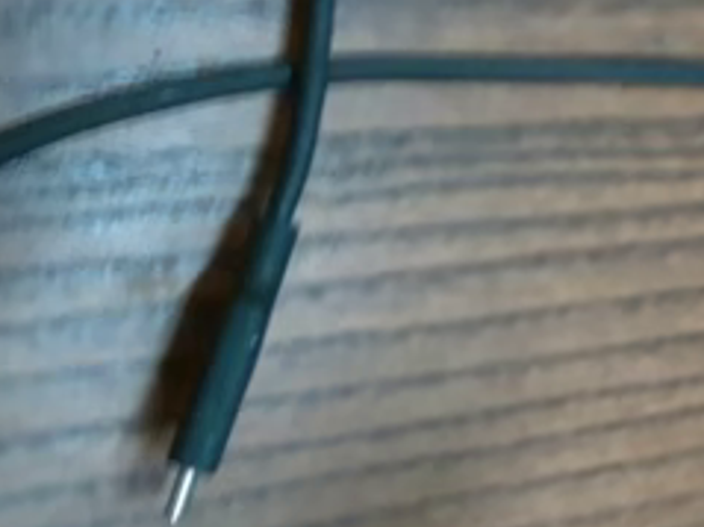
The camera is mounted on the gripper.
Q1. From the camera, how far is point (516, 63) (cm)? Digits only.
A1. 15.0

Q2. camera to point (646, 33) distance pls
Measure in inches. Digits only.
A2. 6.3

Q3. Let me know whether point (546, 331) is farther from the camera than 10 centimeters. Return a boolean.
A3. true

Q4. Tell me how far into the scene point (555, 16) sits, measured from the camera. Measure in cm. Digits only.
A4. 15.4

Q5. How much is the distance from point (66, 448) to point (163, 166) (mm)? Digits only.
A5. 39

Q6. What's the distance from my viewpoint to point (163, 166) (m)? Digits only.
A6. 0.131

